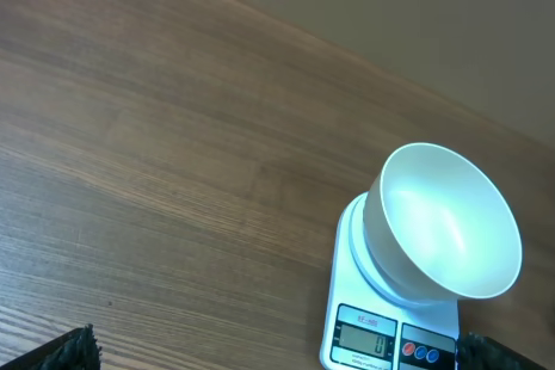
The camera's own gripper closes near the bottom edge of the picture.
### How far is the display at (x=359, y=339) from the end of the gripper fingers? Use a full sentence.
The distance separating the display at (x=359, y=339) from the fingertips is 29.6 cm.

### Forward gap along the tool axis between gripper tips and the bowl at (x=444, y=244)? Use a full sentence.
Along where the gripper points, the separation between its tips and the bowl at (x=444, y=244) is 30.6 cm.

### Along the gripper's pointing direction, how far is the fingertip plane from the scale at (x=388, y=345)? Use a full sentence.
In the gripper's forward direction, the gap from the tips to the scale at (x=388, y=345) measures 21.3 cm.

### Does the end effector have to travel left to line up with the bowl at (x=444, y=244)? Answer yes or no.
No.

